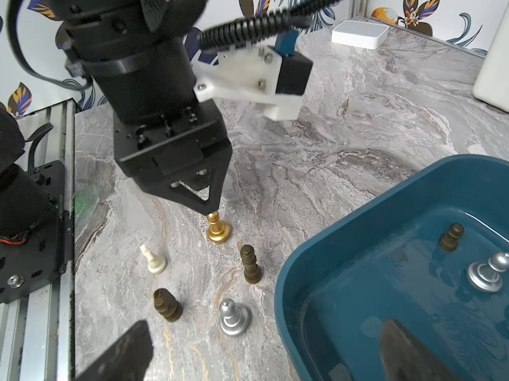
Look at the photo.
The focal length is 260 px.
- Measure how far the storage box @ <391, 201> is from the gripper's fingertips.
a. 0.172 m
b. 0.079 m
- a. 0.172 m
